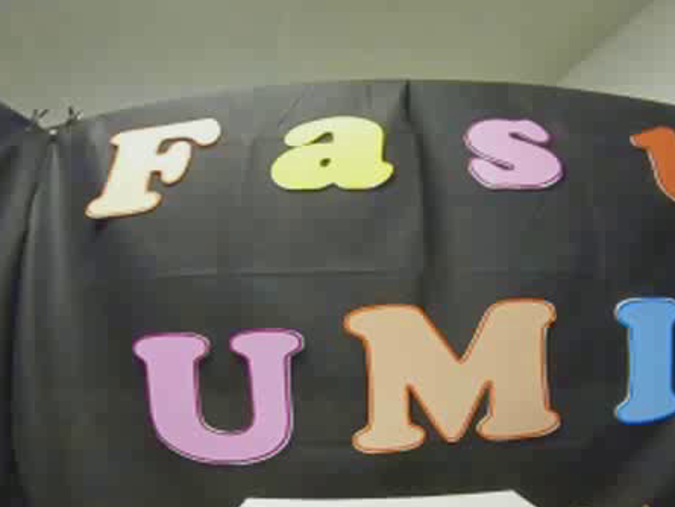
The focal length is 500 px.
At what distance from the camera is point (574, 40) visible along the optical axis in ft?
6.100

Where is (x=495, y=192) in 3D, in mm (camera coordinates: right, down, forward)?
(281, -135, 843)

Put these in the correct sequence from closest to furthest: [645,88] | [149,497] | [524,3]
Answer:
[149,497]
[645,88]
[524,3]

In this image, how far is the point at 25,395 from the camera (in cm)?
76.1

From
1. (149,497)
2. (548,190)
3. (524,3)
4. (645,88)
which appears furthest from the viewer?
(524,3)

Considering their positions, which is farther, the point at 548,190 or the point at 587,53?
the point at 587,53

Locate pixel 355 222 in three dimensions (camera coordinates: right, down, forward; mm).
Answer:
(31, -62, 835)

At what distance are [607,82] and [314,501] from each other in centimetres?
199.1

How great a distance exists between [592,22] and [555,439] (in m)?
2.017

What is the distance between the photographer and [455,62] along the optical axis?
6.906ft

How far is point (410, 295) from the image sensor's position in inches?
31.27

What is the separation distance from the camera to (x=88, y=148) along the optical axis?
0.900 metres

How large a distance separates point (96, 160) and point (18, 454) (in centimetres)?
68.6

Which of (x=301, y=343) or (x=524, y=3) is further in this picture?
(x=524, y=3)

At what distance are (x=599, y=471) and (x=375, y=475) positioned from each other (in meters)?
0.419

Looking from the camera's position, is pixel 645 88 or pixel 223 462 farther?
pixel 645 88

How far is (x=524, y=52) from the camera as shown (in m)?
1.990

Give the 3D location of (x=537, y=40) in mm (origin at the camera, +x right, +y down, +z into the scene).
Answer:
(880, -1162, 1902)

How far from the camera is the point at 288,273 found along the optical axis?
81.3 centimetres

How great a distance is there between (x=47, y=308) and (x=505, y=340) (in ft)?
2.764

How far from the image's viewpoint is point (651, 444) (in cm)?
70.6

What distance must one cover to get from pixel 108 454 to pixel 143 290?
345 mm

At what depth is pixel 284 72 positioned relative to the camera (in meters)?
2.117
